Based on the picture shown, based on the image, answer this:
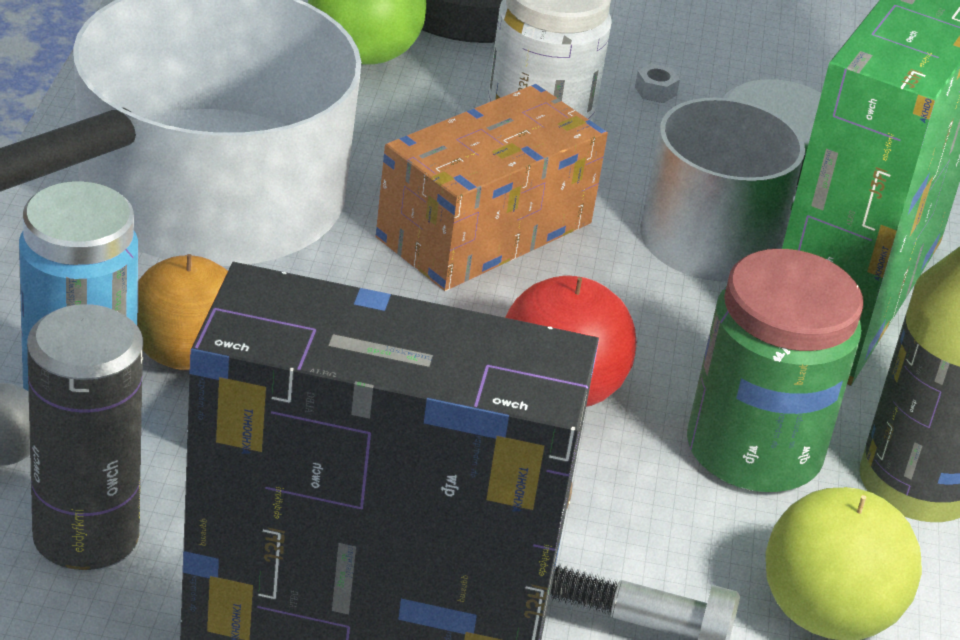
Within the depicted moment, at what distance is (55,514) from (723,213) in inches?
17.92

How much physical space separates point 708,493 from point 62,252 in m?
0.368

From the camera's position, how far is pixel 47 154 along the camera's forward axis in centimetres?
114.6

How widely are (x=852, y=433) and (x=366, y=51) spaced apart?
1.417 ft

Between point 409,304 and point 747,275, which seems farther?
point 747,275

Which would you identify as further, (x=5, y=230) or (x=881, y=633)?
(x=5, y=230)

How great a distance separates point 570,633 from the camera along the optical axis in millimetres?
1055

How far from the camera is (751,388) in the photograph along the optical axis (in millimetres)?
1105

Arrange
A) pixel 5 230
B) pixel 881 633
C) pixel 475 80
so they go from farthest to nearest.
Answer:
1. pixel 475 80
2. pixel 5 230
3. pixel 881 633

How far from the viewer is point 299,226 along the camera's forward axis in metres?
1.262

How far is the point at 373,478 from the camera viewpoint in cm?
87.6

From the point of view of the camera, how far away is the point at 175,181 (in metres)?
1.215

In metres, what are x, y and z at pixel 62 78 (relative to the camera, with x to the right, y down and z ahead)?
(-0.274, -0.159, 1.390)

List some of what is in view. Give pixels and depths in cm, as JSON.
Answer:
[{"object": "bolt", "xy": [650, 605], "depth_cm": 103.9}, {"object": "can", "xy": [85, 436], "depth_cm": 98.9}]

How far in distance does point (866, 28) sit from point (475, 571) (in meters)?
0.429

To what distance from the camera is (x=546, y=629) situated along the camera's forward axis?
1.055 m

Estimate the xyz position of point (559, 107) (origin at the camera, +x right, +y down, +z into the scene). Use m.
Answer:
(0.049, -0.131, 1.301)

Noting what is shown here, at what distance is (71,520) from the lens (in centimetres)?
102.3
